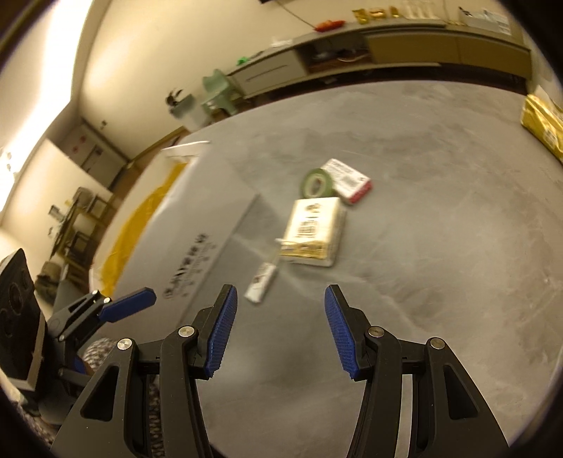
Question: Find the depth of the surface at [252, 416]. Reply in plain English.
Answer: The depth is 172 mm.

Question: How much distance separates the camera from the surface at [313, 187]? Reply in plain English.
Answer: Estimated at 271 mm.

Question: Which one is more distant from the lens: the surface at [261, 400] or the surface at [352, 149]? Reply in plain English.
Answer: The surface at [352, 149] is deeper.

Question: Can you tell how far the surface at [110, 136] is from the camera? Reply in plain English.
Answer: Looks like 3544 mm.

